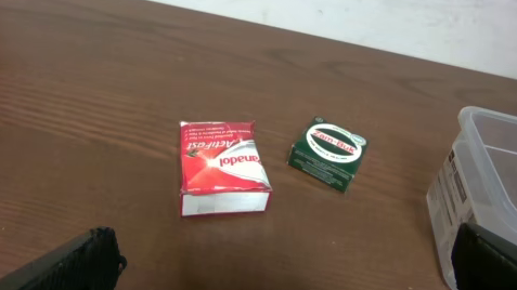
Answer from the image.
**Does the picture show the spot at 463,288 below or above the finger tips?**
below

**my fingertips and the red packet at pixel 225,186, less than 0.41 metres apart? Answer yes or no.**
yes

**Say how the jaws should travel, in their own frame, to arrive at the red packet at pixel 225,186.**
0.039 metres to the left, 0.092 metres down, 0.146 metres forward

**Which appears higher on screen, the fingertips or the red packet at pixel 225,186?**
the red packet at pixel 225,186

